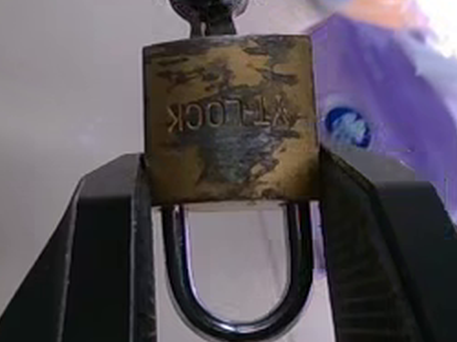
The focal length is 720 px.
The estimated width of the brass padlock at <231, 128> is 2.3 cm.
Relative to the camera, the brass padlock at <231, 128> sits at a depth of 9.8 cm.
